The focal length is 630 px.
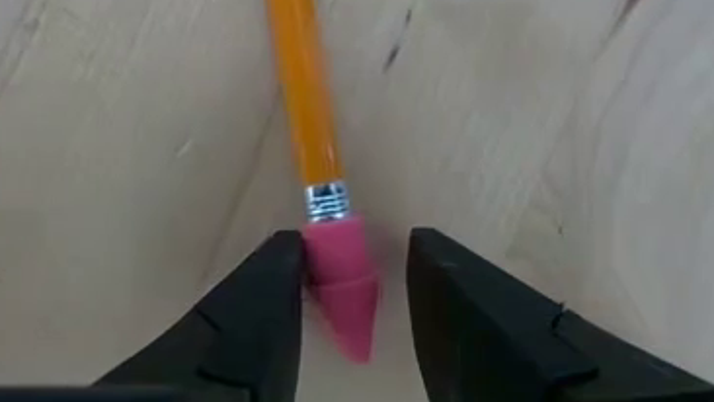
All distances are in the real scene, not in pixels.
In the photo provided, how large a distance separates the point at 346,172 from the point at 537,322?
0.047 metres

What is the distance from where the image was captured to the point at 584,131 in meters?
0.120

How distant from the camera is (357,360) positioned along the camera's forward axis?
111 millimetres

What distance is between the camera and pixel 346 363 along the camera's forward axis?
114 millimetres

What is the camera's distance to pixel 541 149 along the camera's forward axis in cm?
11.8

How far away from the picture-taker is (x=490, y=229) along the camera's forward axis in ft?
0.386

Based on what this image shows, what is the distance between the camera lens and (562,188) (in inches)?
4.72

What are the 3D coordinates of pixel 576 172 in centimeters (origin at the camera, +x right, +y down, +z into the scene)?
(4.0, -0.5, 12.0)

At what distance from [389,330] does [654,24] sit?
75 millimetres

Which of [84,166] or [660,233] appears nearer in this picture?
[84,166]

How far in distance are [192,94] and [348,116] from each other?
2.7 centimetres

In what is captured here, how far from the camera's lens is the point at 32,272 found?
0.336 ft

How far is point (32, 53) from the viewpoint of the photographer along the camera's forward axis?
0.099 metres

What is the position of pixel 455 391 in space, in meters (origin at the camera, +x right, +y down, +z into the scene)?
(0.012, 0.024, 0.085)

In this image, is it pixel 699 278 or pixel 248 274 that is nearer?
pixel 248 274

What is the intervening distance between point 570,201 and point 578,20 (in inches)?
1.31

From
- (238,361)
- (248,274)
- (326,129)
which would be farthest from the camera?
(326,129)

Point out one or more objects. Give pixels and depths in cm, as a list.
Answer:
- orange pencil [291,14]: 10.4 cm
